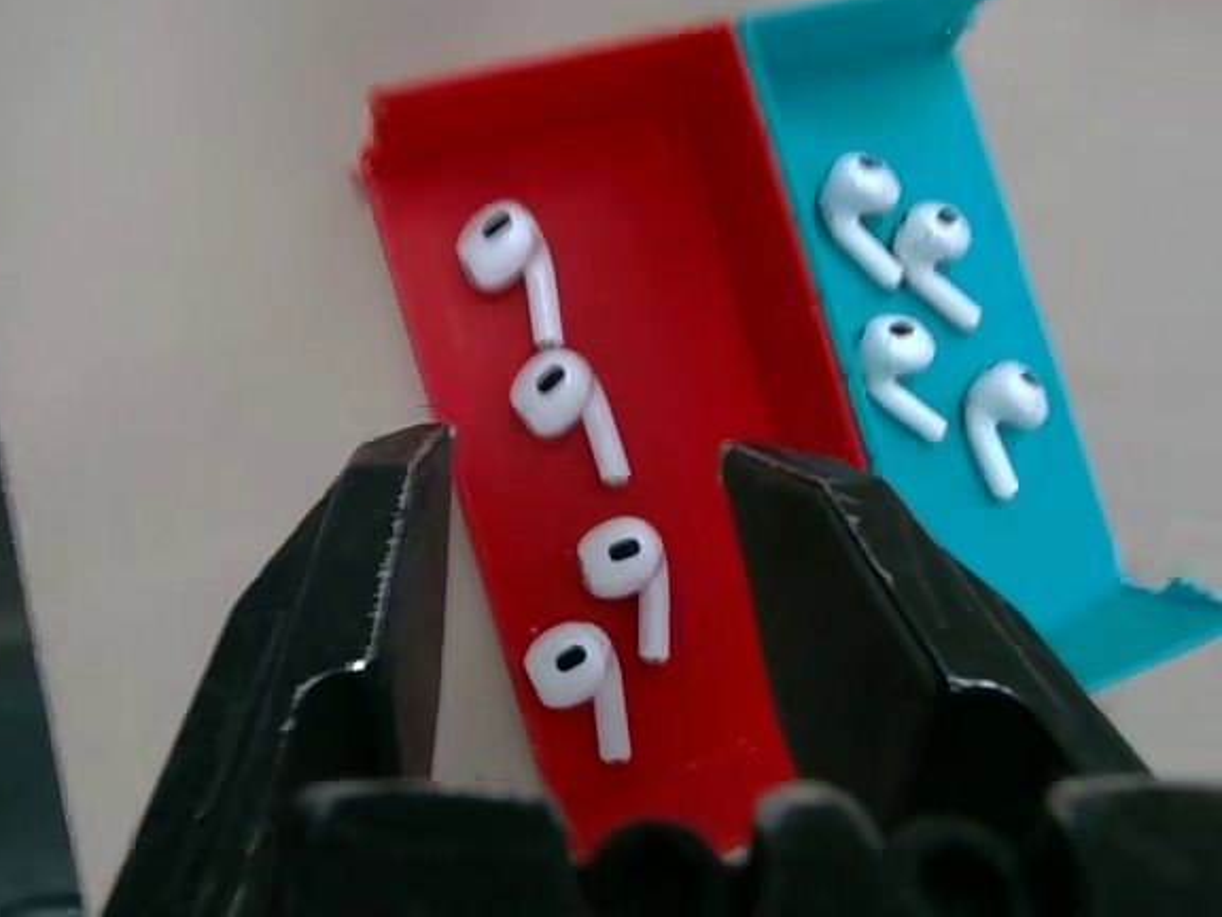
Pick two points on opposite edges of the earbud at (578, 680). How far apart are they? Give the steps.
Actual size ≈ 3.0 cm
Edge pixels: (554, 626), (615, 760)
Size in the image = √((615 − 554)² + (760 − 626)²) = 147 px
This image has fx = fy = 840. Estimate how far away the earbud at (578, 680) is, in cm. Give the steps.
Distance = focal length × actual size / size in the image = 840 × 3.0 / 147 = 17.1 cm
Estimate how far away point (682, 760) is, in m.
0.178
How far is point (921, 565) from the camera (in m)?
0.069
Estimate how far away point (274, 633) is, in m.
0.063
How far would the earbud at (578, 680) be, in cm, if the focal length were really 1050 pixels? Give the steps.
Distance = focal length × actual size / size in the image = 1050 × 3.0 / 147 = 21.4 cm
